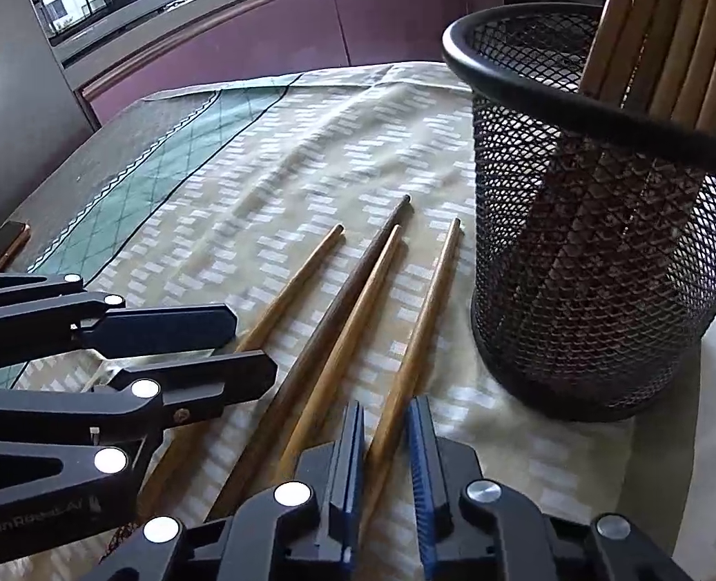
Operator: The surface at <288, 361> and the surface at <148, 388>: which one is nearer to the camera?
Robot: The surface at <148, 388>.
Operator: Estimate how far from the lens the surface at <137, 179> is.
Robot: 28.2 cm.
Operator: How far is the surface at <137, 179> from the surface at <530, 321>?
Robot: 29.4 cm.
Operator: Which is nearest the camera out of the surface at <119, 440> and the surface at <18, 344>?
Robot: The surface at <119, 440>.
